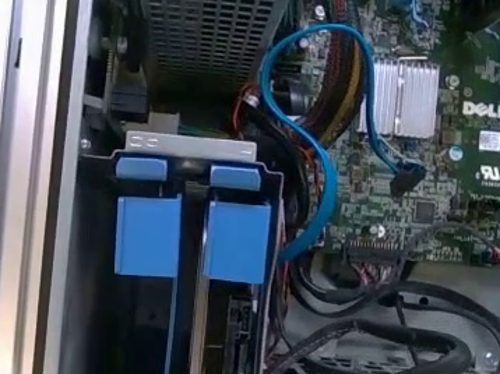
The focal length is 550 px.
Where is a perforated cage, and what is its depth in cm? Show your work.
Location: (212, 28)
Opposite edges: (149, 27), (270, 39)
Size in pixels = √((270 − 149)² + (39 − 27)²) = 122 px
Actual size ≈ 4.9 cm
Depth = focal length × actual size ÷ size in pixels = 550 × 4.9 ÷ 122 = 22.1 cm
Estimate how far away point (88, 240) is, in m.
0.21
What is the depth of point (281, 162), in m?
0.26
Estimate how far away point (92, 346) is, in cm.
25.9
